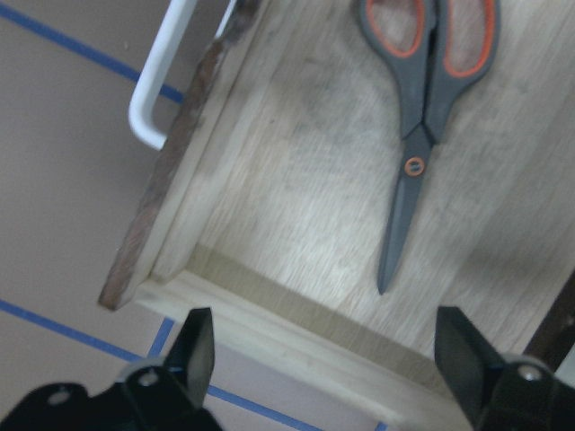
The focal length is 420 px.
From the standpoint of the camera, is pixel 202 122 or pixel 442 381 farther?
pixel 442 381

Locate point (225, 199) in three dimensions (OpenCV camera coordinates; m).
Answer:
(-0.044, -0.009, 0.267)

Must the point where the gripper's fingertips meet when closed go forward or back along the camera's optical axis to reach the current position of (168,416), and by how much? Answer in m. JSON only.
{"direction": "back", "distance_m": 0.078}

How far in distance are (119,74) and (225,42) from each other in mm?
191

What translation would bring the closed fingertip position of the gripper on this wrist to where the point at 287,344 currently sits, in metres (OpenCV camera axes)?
(-0.016, 0.037, 0.085)

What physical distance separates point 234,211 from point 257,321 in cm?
7.0

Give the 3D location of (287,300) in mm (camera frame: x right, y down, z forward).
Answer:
(-5, 56, 272)

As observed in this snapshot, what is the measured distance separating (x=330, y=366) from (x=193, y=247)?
11.2 centimetres

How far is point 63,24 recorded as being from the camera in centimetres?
34.4

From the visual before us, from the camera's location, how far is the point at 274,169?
0.265 m

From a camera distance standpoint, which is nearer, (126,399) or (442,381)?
(126,399)

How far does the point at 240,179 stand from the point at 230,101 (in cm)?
5.7

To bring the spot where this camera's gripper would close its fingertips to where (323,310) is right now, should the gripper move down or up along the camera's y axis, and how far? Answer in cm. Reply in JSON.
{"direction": "down", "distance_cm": 2.3}

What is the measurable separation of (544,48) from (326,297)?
19.8 cm

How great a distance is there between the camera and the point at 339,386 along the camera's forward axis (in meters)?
0.227

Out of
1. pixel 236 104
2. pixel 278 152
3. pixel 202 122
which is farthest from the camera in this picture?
pixel 278 152

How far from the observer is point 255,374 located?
1.342ft

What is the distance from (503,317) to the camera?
267mm

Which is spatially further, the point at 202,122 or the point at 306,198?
the point at 306,198

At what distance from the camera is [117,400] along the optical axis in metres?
0.098

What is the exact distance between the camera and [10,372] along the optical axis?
1.307ft

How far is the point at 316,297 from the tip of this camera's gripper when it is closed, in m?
0.113

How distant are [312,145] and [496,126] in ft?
0.365

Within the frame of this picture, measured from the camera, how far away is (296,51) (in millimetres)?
254

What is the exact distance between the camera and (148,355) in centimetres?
40.1

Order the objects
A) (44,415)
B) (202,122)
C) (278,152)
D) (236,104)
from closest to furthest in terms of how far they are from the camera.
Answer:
1. (44,415)
2. (202,122)
3. (236,104)
4. (278,152)

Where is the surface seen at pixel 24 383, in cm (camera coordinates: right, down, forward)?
(-26.0, 16.3, 40.1)
